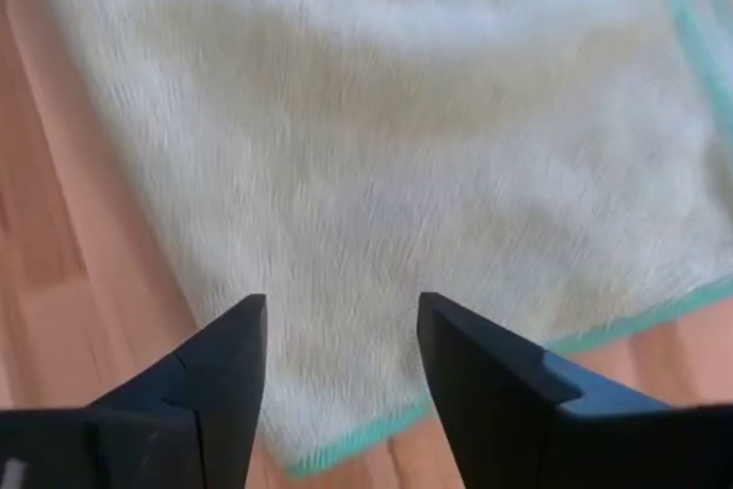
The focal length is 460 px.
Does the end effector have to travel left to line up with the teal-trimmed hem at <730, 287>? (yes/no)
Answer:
no
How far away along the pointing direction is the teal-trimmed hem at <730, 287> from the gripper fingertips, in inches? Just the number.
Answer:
1.7
